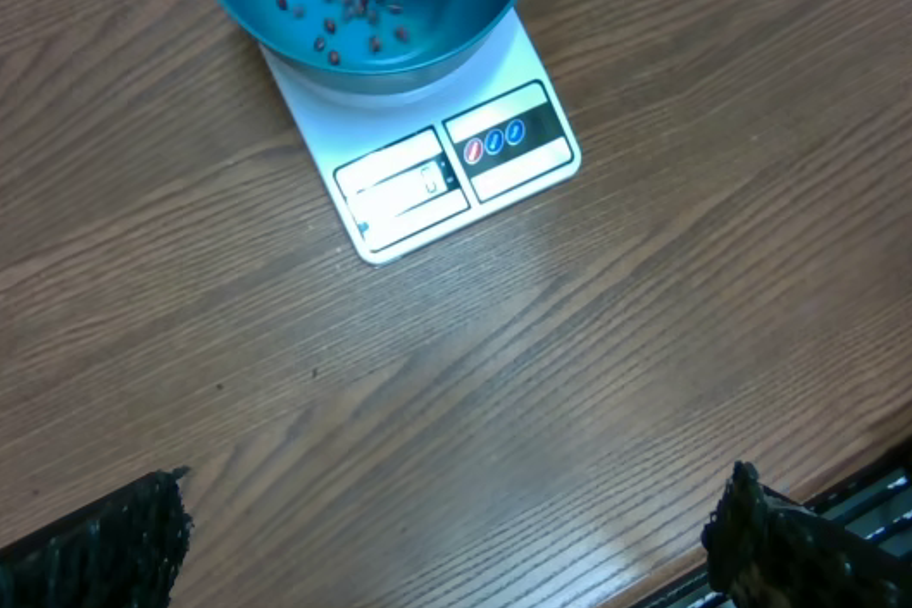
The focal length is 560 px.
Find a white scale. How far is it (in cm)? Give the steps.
Location: (445, 150)
Edges: (315, 161), (539, 57)
Size in the image = sqrt((539 - 315)^2 + (161 - 57)^2) = 247 px
Real size: about 15.2 cm
Distance from the camera = focal length * real size / size in the image = 560 * 15.2 / 247 = 34.5 cm
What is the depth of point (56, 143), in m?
0.344
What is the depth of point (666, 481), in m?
0.355
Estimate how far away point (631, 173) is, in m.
0.367
